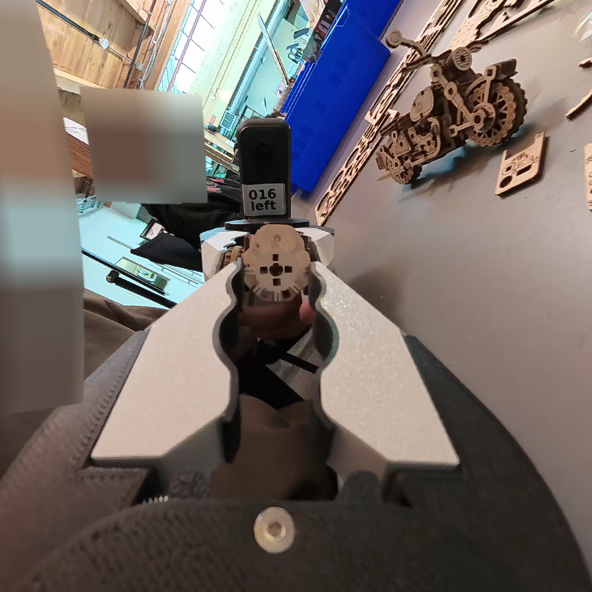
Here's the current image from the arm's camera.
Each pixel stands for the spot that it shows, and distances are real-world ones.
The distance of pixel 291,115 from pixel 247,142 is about 36.1 cm.
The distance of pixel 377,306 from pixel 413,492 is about 19.6 cm.
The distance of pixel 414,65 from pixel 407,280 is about 12.8 cm.
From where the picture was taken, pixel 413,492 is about 6.0 cm away.
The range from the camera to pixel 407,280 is 23.2 cm.
